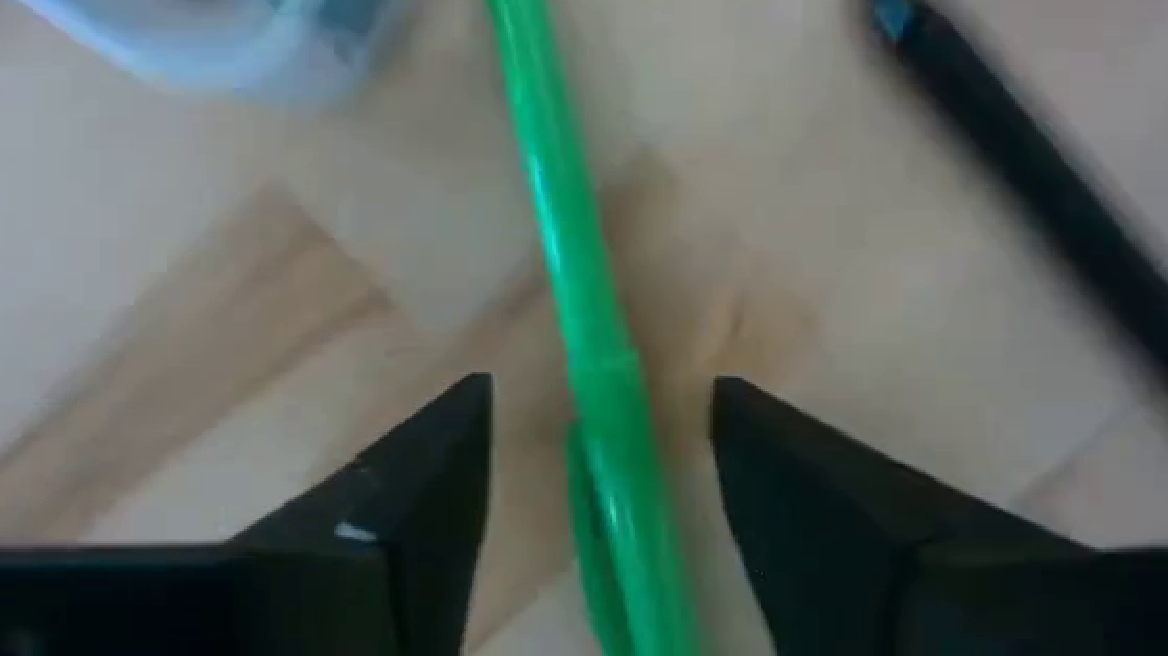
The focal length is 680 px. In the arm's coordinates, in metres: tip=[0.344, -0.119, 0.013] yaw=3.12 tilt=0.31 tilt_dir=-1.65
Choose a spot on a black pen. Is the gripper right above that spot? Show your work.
Black pen: pixel (1016, 151)
Going straight down, the gripper lands at: (603, 406)
Error right in the picture: about 0.066 m
Error up in the picture: about 0.040 m
Picture right, in the arm's axes = (cos(yaw), sin(yaw)) = (cos(3.12), sin(3.12)) = (-1.000, 0.022)
Picture up, in the arm's axes = (-sin(yaw), cos(yaw)) = (-0.022, -1.000)
Move = error right * picture right + error up * picture up = 0.066 * (-1.000, 0.022) + 0.040 * (-0.022, -1.000) = (-0.067, -0.039) m
Goal = tip + move = (0.344, -0.119) + (-0.067, -0.039) = (0.277, -0.158) m
Length of the move = sqrt((-0.067)^2 + (-0.039)^2) = 0.078 m
Lined up (within 0.02 m)? 0.078 >= 0.02, so no
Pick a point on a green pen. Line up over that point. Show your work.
Green pen: pixel (629, 560)
Going straight down, the gripper lands at: (603, 406)
Error right in the picture: about 0.003 m
Error up in the picture: about -0.022 m
Picture right, in the arm's axes = (cos(yaw), sin(yaw)) = (cos(3.12), sin(3.12)) = (-1.000, 0.022)
Picture up, in the arm's axes = (-sin(yaw), cos(yaw)) = (-0.022, -1.000)
Move = error right * picture right + error up * picture up = 0.003 * (-1.000, 0.022) + (-0.022) * (-0.022, -1.000) = (-0.003, 0.022) m
Goal = tip + move = (0.344, -0.119) + (-0.003, 0.022) = (0.341, -0.097) m
Length of the move = sqrt((-0.003)^2 + 0.022^2) = 0.022 m
Lined up already (within 0.02 m)? 0.022 >= 0.02, so no
